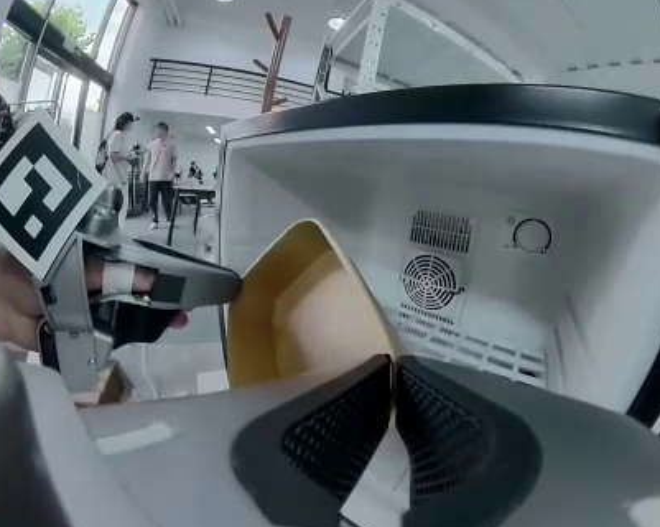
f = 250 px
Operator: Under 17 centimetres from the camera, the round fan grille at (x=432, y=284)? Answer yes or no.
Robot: No.
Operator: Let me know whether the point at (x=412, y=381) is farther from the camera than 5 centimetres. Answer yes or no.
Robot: Yes.
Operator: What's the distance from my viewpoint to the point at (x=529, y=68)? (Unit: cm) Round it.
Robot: 137 centimetres.
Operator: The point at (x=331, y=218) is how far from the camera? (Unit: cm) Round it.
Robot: 41 centimetres.
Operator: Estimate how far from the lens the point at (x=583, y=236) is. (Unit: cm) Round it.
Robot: 17 centimetres.
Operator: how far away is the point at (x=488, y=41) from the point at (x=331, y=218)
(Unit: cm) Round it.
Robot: 227 centimetres.
